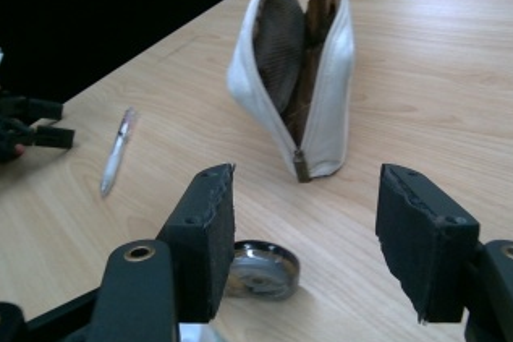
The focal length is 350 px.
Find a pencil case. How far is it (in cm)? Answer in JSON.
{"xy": [288, 75], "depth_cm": 29.7}
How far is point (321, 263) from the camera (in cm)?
22.7
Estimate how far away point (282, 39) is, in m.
0.305
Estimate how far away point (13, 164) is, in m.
0.439
